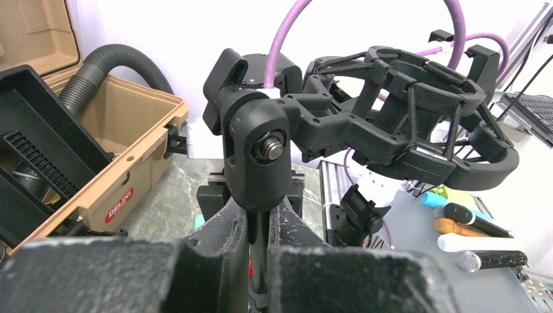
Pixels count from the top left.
The range from the camera to point x=34, y=190 is 44.1 cm.
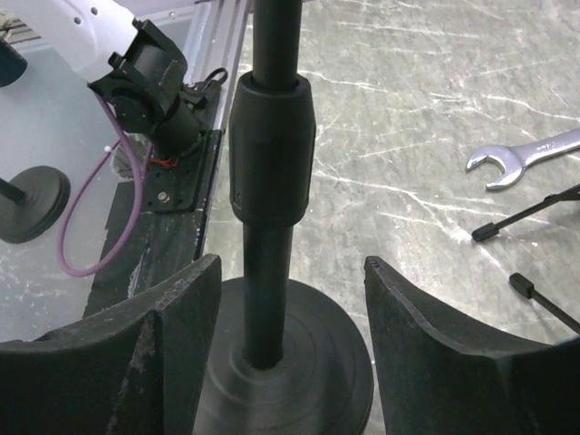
The range from the camera to point x=409, y=189 is 39.3 cm.
